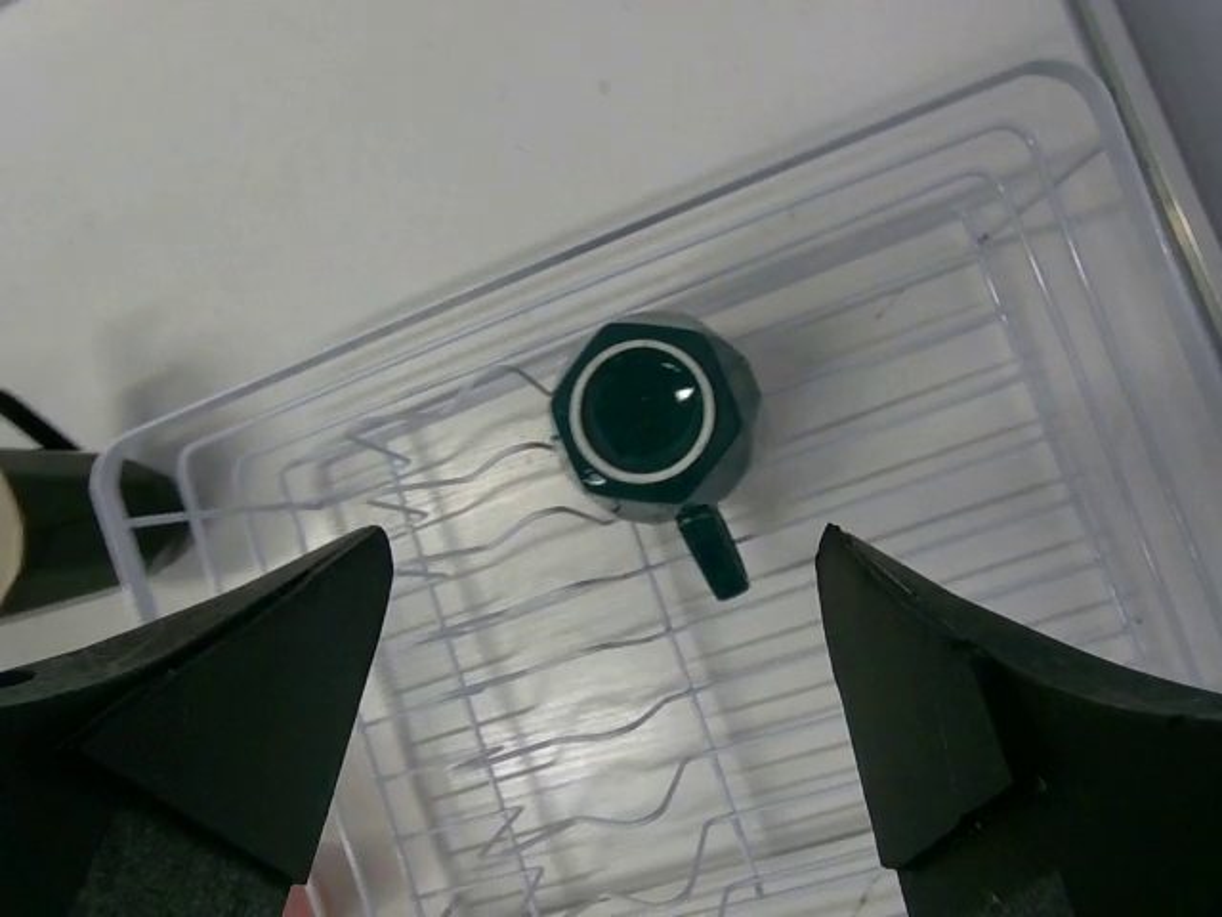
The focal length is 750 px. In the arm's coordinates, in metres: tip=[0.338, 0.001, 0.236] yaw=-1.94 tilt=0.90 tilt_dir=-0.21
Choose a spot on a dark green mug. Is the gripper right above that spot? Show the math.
Dark green mug: pixel (657, 411)
Where the gripper would land: (671, 512)
Error right in the picture ≈ -0.003 m
Error up in the picture ≈ 0.033 m
Picture right, in the arm's axes = (cos(yaw), sin(yaw)) = (cos(-1.94), sin(-1.94)) = (-0.361, -0.933)
Picture up, in the arm's axes = (-sin(yaw), cos(yaw)) = (0.933, -0.361)
Move = error right * picture right + error up * picture up = -0.003 * (-0.361, -0.933) + 0.033 * (0.933, -0.361) = (0.032, -0.009) m
Target = tip + move = (0.338, 0.001) + (0.032, -0.009) = (0.370, -0.008) m
Length of the move = sqrt(0.032^2 + (-0.009)^2) = 0.033 m
Lined up (within 0.02 m)? 0.033 >= 0.02, so no
